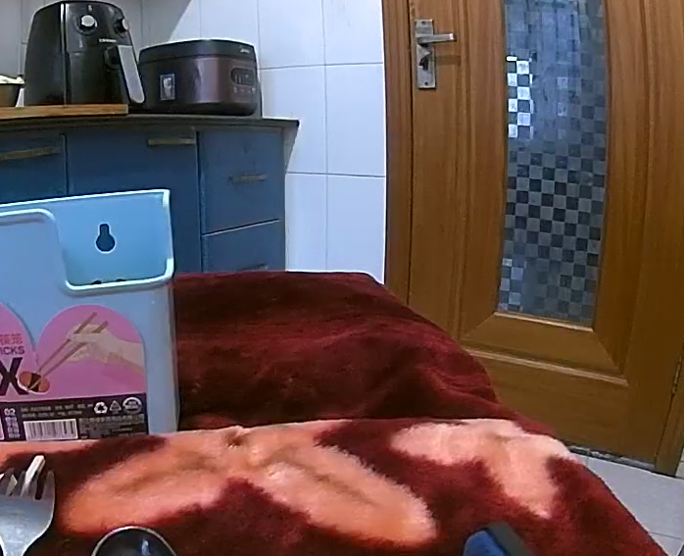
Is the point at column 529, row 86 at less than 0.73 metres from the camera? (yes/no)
no
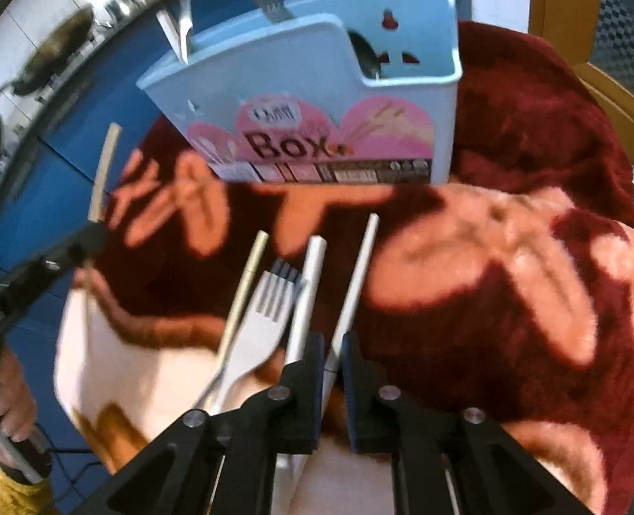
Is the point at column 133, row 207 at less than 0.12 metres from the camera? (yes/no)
no
